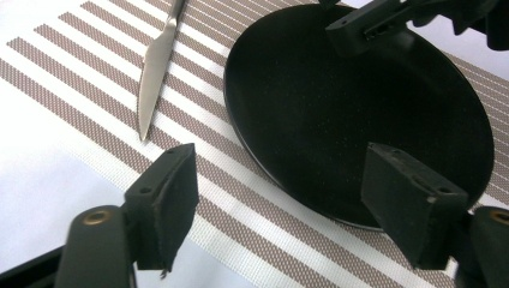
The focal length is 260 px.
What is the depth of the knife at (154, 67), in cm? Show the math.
True span ≈ 1.8 cm
Edge pixels: (144, 65), (165, 71)
Apparent span = √((165 − 144)² + (71 − 65)²) = 22 px
Depth = focal length × true span / apparent span = 260 × 1.8 / 22 = 21.3 cm
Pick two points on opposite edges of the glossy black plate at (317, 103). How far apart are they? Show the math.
True span ≈ 20.2 cm
Edge pixels: (226, 69), (490, 170)
Apparent span = √((490 − 226)² + (170 − 69)²) = 283 px
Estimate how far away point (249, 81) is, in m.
0.20
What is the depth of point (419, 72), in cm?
23.8
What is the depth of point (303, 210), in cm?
17.7
